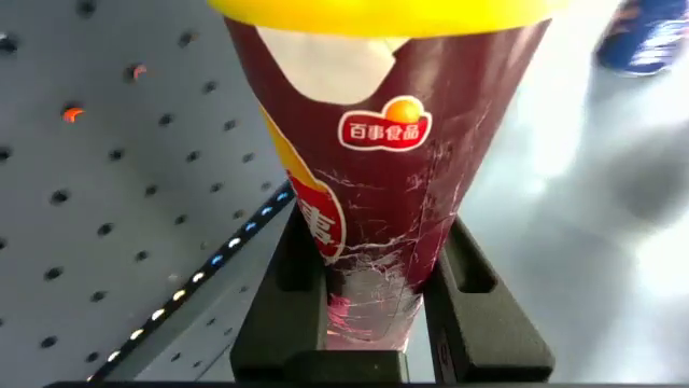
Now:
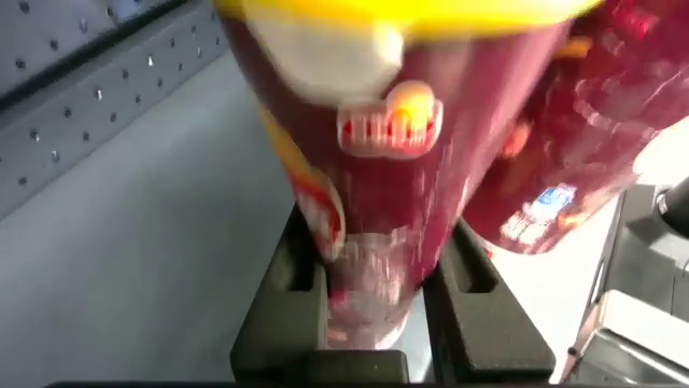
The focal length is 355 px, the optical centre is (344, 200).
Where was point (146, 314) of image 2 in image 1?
out of view
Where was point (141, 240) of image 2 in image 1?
out of view
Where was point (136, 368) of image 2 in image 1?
out of view
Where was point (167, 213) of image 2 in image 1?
out of view
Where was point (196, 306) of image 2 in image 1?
out of view
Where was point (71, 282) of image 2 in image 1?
out of view
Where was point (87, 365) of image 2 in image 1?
out of view
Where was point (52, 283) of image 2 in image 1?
out of view
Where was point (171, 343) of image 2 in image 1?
out of view
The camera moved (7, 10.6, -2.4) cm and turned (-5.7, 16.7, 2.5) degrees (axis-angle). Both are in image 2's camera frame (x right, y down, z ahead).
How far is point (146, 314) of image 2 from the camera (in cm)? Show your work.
Match in image 1: out of view, so can't triangulate
Estimated depth ≈ 19.9 cm
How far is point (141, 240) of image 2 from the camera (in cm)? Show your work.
Match in image 1: out of view, so can't triangulate
Estimated depth ≈ 22.2 cm
